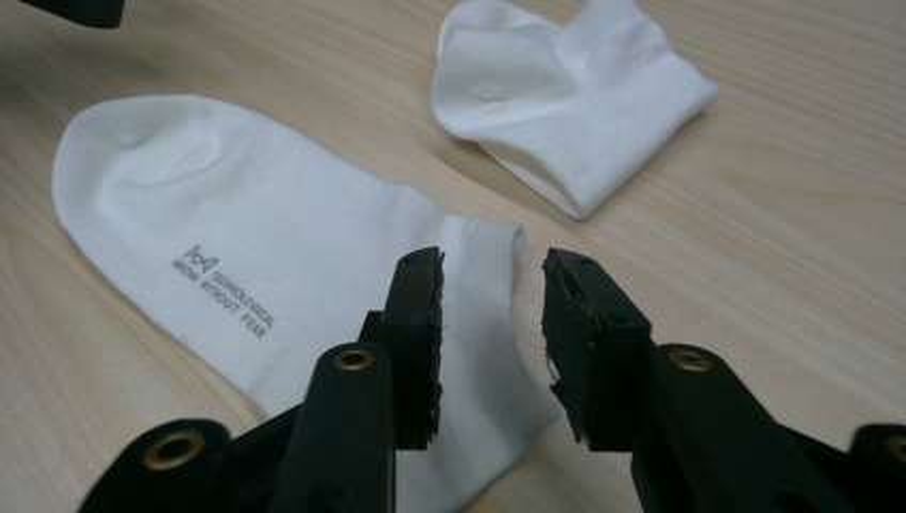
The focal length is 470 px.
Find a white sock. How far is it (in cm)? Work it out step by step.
Location: (201, 197)
Opposite edges: (231, 381), (377, 181)
Apparent span = √((377 − 231)² + (381 − 181)²) = 248 px
Physical span ≈ 7.9 cm
Distance = focal length × physical span / apparent span = 470 × 7.9 / 248 = 15.0 cm
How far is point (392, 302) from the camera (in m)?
0.078
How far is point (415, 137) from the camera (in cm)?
17.9
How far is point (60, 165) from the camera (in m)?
0.161
